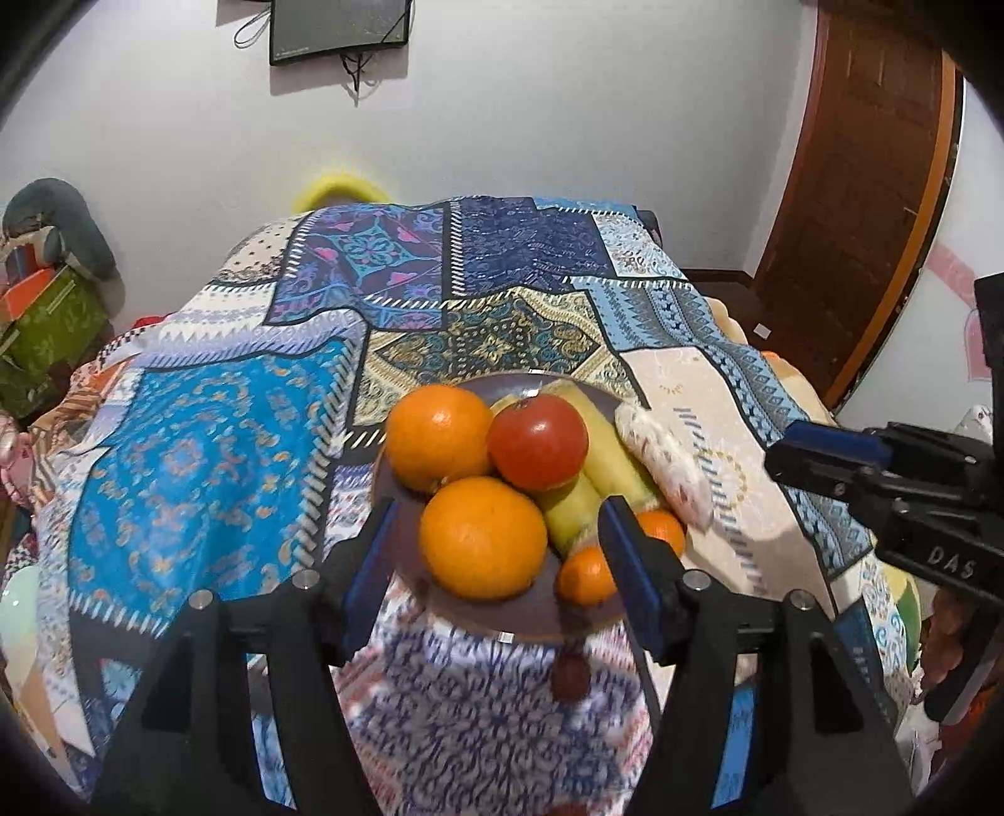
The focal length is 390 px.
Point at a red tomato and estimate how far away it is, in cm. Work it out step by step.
Location: (538, 440)
Edges: (495, 465), (583, 421)
Apparent size = √((583 − 495)² + (465 − 421)²) = 98 px
True size ≈ 4.8 cm
Distance from the camera = focal length × true size ÷ apparent size = 390 × 4.8 ÷ 98 = 19.1 cm
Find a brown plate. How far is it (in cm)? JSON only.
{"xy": [534, 616], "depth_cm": 17.7}
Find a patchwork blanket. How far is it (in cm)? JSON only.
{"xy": [224, 463], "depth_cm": 20.4}
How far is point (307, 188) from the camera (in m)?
0.95
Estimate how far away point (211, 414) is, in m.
0.23
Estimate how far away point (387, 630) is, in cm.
16.9
